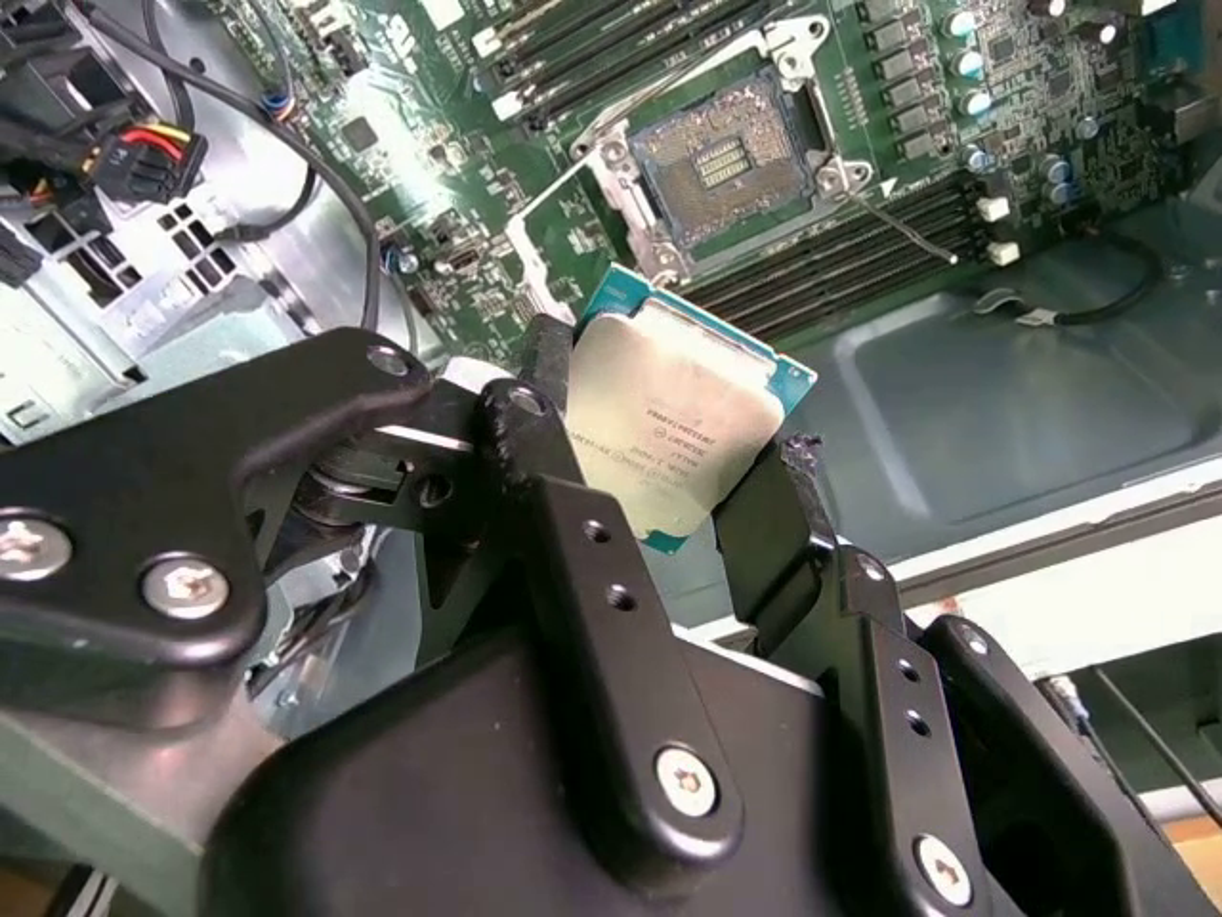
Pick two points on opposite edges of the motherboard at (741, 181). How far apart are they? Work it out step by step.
Real size ≈ 32.1 cm
Edge pixels: (352, 181), (1167, 181)
Size in pixels = 1167 − 352 = 815 px
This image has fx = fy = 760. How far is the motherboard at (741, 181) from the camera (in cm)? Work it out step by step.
Depth = focal length × real size / size in pixels = 760 × 32.1 / 815 = 29.9 cm
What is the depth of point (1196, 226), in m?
0.253
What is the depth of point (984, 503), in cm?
23.3
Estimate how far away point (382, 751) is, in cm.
6.1
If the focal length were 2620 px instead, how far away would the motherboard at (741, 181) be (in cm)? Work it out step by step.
Depth = focal length × real size / size in pixels = 2620 × 32.1 / 815 = 103.2 cm
